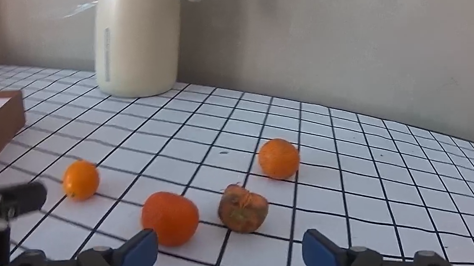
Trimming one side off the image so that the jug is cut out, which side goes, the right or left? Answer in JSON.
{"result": "left"}
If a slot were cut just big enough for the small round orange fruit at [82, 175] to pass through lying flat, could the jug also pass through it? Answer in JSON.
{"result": "no"}
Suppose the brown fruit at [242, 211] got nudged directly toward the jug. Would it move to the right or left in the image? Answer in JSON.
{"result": "left"}
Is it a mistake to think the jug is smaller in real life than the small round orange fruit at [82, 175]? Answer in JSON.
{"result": "yes"}
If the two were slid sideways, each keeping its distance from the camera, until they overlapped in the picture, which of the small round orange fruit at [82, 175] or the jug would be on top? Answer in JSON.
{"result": "the small round orange fruit"}
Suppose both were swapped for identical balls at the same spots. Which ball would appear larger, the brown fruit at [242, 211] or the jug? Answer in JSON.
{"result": "the brown fruit"}
